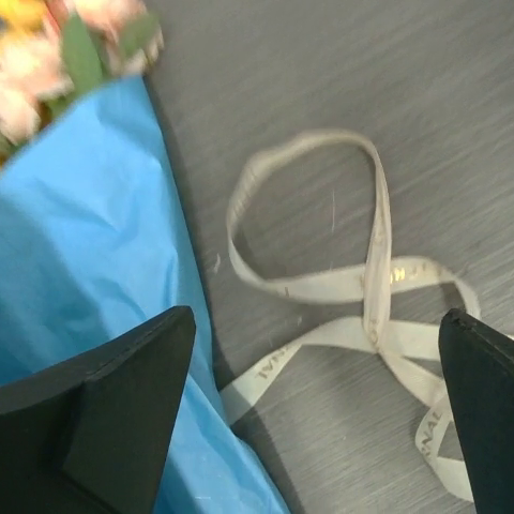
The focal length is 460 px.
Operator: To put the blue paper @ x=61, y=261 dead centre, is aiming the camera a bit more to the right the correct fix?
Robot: no
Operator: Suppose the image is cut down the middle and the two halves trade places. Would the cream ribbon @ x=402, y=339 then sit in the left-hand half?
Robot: yes
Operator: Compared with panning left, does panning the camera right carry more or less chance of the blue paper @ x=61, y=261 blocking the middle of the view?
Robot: less
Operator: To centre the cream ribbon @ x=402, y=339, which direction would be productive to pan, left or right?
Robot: right
